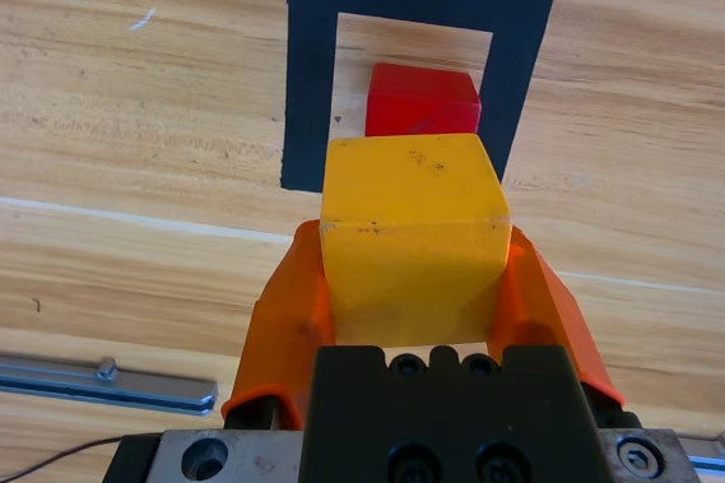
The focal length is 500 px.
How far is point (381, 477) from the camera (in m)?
0.06
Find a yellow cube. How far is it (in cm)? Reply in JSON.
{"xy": [414, 221], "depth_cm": 11.1}
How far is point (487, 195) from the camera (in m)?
0.12
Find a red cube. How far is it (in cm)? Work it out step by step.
Pixel: (410, 100)
Edge pixels: (368, 99), (479, 99)
Apparent span = 479 - 368 = 111 px
Actual span: about 3.9 cm
Distance from the camera = focal length * actual span / apparent span = 500 * 3.9 / 111 = 17.6 cm
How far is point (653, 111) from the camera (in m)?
0.21
